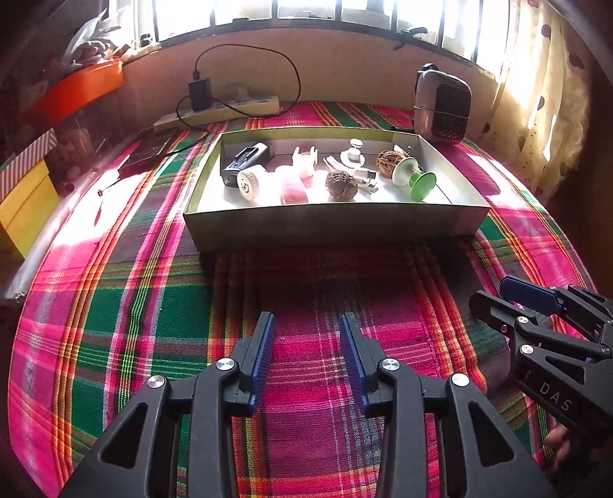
the white round cap at (249, 185) distance from viewpoint ... 18.0 centimetres
the black charger at (200, 94) / the walnut at (341, 185) distance ... 38.1 centimetres
the pink case at (293, 188) camera distance ... 17.1 centimetres
the spot at pixel (486, 253) camera range ... 16.9 centimetres
lens-to-shallow open box at (333, 226) distance ... 15.5 centimetres
